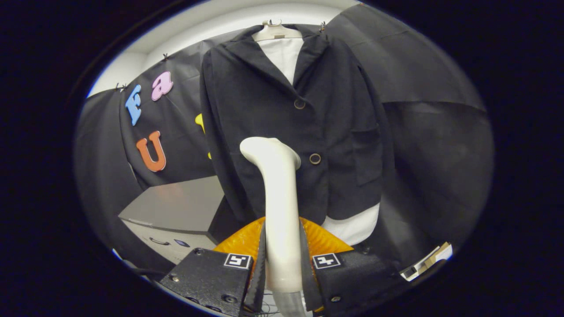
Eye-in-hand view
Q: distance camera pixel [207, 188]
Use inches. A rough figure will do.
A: 15in
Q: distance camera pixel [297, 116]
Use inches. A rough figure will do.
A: 10in
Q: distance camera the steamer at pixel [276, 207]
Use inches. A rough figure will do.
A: 5in
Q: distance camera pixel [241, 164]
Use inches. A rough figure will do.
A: 11in
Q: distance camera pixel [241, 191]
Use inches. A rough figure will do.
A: 13in
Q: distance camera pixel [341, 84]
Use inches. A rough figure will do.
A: 10in
